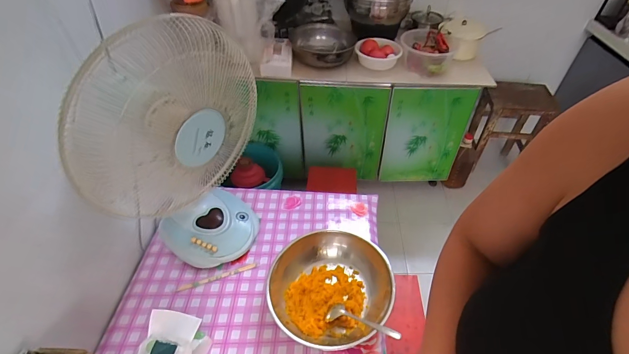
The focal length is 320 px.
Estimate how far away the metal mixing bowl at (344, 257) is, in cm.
81.0
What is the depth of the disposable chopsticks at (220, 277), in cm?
85.3
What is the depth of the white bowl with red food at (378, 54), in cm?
131.9
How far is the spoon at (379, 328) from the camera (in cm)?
74.6
